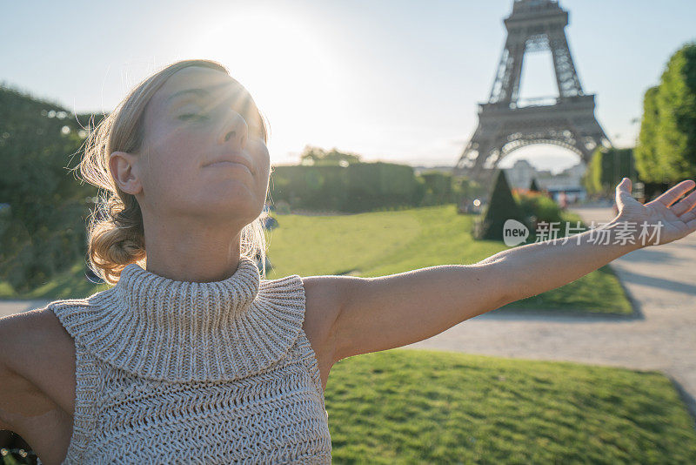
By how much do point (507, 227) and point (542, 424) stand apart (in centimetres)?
934

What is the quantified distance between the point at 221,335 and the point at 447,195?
116ft

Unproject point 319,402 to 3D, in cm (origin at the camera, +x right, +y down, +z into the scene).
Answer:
(-7, 44, 126)

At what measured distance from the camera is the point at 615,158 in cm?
3797

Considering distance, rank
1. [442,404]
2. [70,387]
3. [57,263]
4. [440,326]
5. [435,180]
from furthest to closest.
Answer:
[435,180]
[57,263]
[442,404]
[440,326]
[70,387]

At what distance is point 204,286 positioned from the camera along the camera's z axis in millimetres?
1184

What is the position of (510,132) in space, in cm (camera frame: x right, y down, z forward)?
(1134, -696, 3425)

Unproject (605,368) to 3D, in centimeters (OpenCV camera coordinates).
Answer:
(266, 141, 507)

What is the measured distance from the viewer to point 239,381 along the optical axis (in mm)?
1154

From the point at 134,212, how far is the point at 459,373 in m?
4.02

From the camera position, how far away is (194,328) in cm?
117

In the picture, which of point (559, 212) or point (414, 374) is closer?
point (414, 374)

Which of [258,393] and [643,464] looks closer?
[258,393]

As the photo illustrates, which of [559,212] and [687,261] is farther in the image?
[559,212]

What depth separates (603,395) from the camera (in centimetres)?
440

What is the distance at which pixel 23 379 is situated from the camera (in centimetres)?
103

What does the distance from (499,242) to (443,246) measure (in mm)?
2738

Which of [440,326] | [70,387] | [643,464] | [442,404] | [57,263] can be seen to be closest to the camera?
[70,387]

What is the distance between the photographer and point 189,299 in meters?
1.15

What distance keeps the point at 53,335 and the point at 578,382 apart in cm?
476

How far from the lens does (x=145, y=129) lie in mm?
1213

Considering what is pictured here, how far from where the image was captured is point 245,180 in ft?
3.95

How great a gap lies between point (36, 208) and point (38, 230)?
1.59 ft
